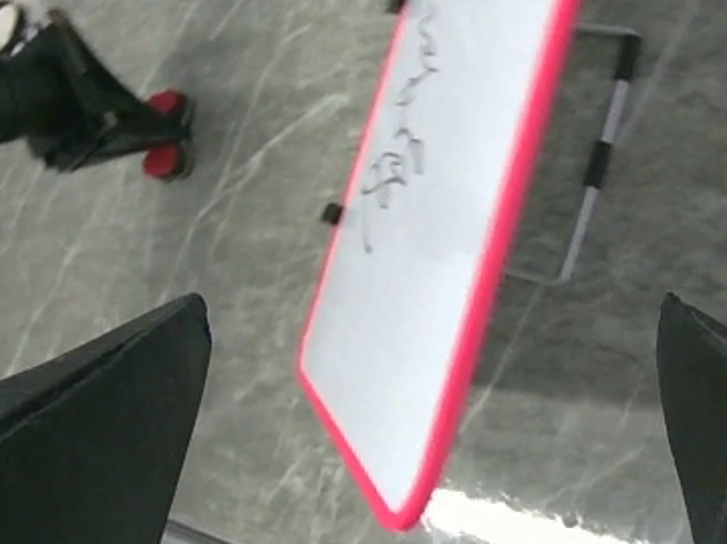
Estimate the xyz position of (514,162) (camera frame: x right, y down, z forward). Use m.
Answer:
(0.046, -0.034, 0.238)

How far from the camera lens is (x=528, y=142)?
23.7 cm

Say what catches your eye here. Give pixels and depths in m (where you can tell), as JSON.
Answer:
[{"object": "whiteboard", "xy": [490, 81], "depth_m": 0.284}, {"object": "thin wire stand", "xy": [603, 162]}]

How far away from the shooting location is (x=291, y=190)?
0.573 meters

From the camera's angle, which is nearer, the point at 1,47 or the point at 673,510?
the point at 673,510

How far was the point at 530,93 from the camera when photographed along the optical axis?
23.9 centimetres

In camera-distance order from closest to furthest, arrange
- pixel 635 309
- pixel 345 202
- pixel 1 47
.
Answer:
pixel 635 309 < pixel 345 202 < pixel 1 47

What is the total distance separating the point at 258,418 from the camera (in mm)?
558

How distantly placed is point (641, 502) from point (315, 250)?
26.8cm

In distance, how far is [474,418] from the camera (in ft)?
1.494

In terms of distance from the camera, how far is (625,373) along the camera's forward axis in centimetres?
40.5

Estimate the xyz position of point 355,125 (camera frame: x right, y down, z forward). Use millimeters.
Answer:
(-5, -101, 546)

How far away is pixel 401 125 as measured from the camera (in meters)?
0.411

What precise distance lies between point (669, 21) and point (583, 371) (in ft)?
0.658

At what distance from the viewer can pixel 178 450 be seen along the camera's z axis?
141 mm

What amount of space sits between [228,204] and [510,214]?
1.321 feet

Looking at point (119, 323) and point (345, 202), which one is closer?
point (345, 202)

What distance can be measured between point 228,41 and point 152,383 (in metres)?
0.561
